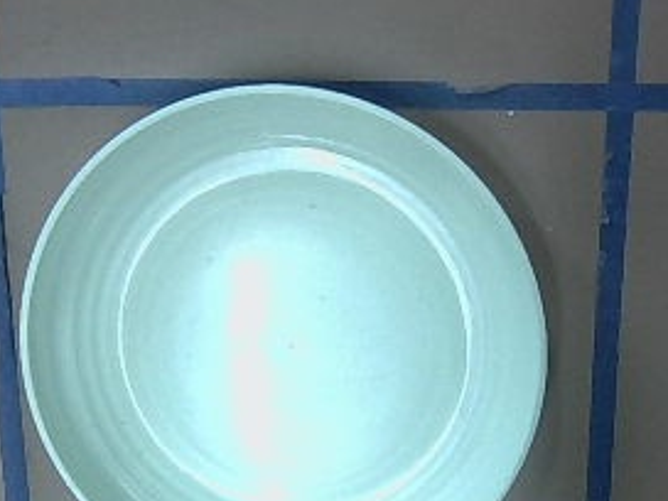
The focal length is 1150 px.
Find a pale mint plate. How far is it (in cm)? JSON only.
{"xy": [281, 345], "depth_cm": 44.5}
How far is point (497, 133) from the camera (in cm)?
42.7
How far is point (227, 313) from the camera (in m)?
0.44
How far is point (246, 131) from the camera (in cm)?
41.6
